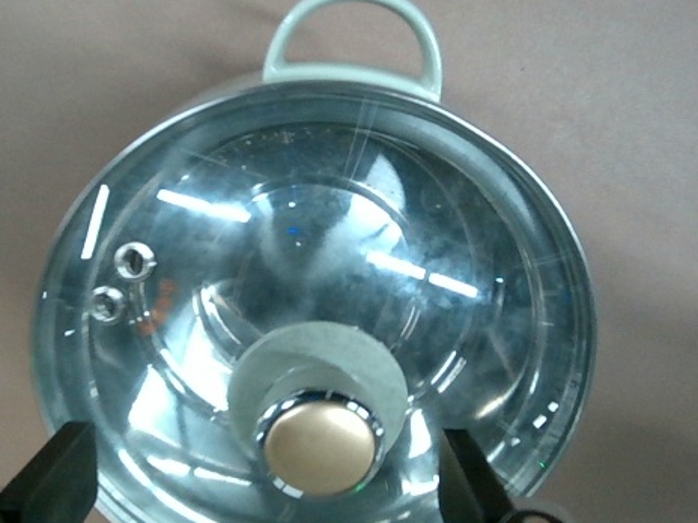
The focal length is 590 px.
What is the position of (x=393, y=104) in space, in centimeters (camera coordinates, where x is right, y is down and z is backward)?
(1.6, -5.9, -22.0)

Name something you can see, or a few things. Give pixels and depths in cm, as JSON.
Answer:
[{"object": "copper-coloured knob", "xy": [316, 442], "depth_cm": 19.4}]

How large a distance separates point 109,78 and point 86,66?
0.047 feet

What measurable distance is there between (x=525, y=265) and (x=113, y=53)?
0.256 metres

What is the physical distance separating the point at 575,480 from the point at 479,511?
0.373 metres

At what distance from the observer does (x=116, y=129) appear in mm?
340

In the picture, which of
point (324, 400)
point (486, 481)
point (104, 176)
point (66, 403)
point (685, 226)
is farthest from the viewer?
point (685, 226)

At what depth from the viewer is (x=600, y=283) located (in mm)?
404

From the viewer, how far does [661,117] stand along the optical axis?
0.375 meters

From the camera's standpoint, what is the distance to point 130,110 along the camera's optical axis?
33.7cm

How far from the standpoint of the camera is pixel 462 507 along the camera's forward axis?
13.2cm

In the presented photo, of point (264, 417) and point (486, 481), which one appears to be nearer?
point (486, 481)

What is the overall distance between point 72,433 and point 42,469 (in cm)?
1.6

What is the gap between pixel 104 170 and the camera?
216 mm

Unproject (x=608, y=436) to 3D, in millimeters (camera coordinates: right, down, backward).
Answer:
(187, 126, -440)

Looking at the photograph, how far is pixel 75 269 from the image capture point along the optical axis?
231mm

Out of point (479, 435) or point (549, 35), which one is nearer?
point (479, 435)

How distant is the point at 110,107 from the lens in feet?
1.101
